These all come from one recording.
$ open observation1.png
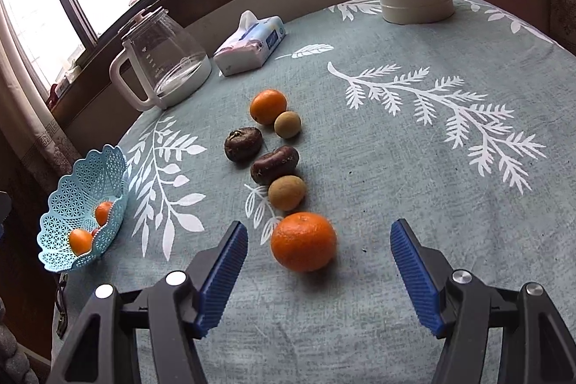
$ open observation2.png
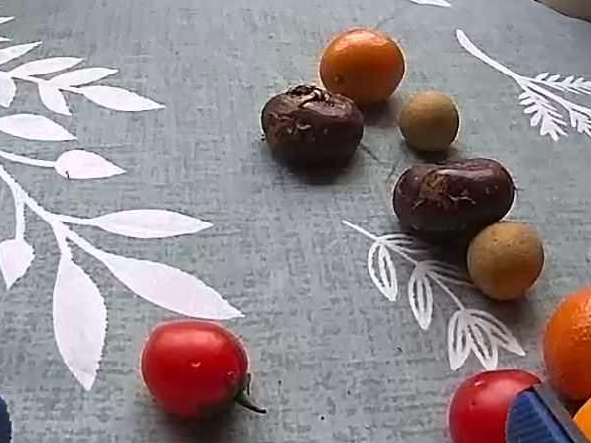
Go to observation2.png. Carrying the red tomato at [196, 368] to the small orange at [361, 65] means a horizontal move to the right in the frame.
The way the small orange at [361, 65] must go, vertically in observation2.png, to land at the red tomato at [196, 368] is down.
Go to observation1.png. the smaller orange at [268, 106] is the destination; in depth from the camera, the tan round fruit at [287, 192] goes farther
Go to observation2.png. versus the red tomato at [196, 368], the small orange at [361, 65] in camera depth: farther
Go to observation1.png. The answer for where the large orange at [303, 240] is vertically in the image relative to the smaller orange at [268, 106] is down.
